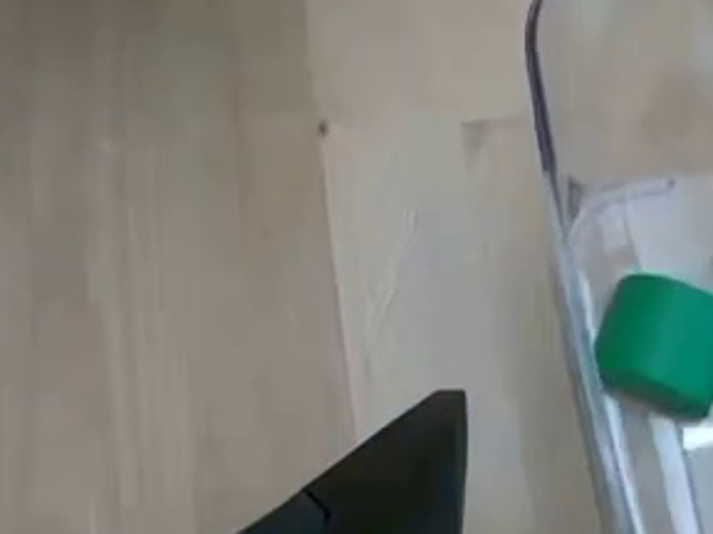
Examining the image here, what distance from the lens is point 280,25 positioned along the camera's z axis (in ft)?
0.959

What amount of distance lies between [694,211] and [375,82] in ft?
0.379

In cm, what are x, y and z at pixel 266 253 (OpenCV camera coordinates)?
(-2.7, -0.4, 26.4)

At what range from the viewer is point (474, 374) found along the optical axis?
0.239 meters

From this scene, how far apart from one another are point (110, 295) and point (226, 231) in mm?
40

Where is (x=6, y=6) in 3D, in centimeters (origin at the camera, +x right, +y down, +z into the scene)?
(-11.9, -9.1, 31.3)

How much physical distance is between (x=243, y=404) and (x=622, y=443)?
0.112 meters

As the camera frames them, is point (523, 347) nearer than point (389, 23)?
Yes

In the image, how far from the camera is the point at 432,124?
0.270 m

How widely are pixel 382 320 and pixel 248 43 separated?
0.112 m

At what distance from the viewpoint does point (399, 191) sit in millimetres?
263

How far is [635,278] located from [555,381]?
0.128 feet

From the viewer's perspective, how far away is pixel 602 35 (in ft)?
0.888

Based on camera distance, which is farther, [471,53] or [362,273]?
[471,53]

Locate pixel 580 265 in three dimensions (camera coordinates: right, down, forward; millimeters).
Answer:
(70, 0, 244)

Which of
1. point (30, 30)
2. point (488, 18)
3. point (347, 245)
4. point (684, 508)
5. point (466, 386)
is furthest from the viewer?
point (30, 30)

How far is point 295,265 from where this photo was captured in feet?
0.855

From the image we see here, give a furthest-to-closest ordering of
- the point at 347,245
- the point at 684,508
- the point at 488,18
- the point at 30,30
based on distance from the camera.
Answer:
the point at 30,30, the point at 488,18, the point at 347,245, the point at 684,508

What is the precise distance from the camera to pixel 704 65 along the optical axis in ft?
0.853

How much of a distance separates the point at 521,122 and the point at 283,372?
0.365 feet

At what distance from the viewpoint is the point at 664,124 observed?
0.255 m

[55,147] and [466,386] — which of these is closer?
[466,386]

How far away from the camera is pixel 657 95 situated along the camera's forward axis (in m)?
0.259
